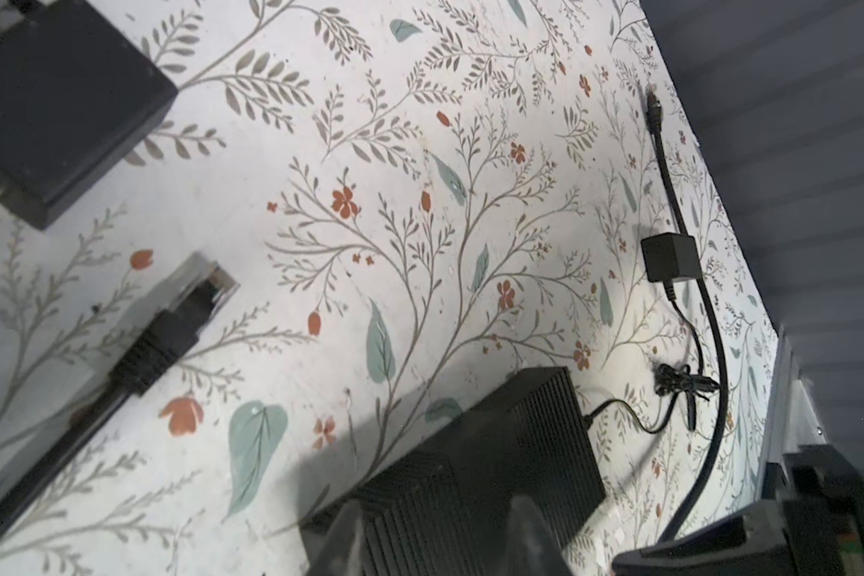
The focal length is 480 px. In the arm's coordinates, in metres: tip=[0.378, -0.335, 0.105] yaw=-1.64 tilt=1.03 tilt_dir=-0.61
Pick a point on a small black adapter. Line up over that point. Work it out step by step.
Small black adapter: at (35, 110)
Where the gripper would land: (257, 499)
Gap right in the picture ~ -0.079 m
Gap up in the picture ~ 0.089 m
Picture right, in the arm's axes = (cos(yaw), sin(yaw)) = (cos(-1.64), sin(-1.64)) = (-0.069, -0.998)
Picture up, in the arm's axes = (-sin(yaw), cos(yaw)) = (0.998, -0.069)
Move = gap right * picture right + gap up * picture up = -0.079 * (-0.069, -0.998) + 0.089 * (0.998, -0.069) = (0.094, 0.073) m
Target = tip + move = (0.378, -0.335) + (0.094, 0.073) = (0.472, -0.262) m
Distance to move = sqrt(0.094**2 + 0.073**2) = 0.119 m
Lined up before the move (within 0.02 m)? 0.119 >= 0.02, so no
